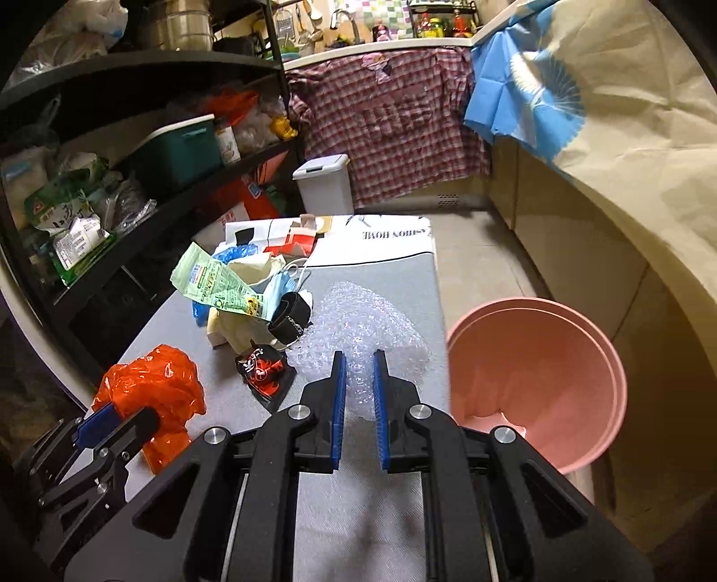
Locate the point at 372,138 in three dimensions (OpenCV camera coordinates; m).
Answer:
(0.061, -0.655, 1.032)

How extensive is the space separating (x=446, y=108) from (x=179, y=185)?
98.3cm

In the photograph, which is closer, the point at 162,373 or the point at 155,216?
the point at 162,373

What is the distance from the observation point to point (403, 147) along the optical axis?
1.038 metres

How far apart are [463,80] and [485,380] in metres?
1.052

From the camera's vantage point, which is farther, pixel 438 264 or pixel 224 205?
pixel 438 264

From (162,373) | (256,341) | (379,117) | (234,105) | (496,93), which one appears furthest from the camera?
(379,117)

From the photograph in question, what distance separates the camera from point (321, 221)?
0.496 m

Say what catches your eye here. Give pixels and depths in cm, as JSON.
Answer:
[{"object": "pink bucket", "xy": [537, 381], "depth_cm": 37.6}]

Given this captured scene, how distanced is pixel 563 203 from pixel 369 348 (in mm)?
593

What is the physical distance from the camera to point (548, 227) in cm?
55.3

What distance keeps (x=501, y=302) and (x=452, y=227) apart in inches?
33.42

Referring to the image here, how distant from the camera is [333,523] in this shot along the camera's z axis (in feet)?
0.482

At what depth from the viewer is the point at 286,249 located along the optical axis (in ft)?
1.365

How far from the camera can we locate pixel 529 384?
1.284ft

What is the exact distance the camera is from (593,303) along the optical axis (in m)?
0.372

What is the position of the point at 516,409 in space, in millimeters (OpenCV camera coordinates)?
(305, 224, 435)

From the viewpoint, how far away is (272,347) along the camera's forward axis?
29.4cm
